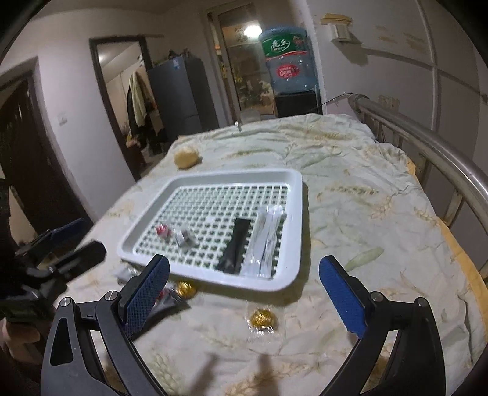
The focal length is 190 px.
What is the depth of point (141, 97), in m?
2.701
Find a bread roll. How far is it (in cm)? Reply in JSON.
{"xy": [187, 157], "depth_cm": 55.2}
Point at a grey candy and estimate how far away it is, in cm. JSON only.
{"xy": [184, 238], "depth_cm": 28.7}
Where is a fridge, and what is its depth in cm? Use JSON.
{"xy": [180, 94], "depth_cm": 177.8}
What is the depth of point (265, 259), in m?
0.236
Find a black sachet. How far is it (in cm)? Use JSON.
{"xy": [235, 247], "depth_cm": 25.9}
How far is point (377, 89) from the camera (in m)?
0.564
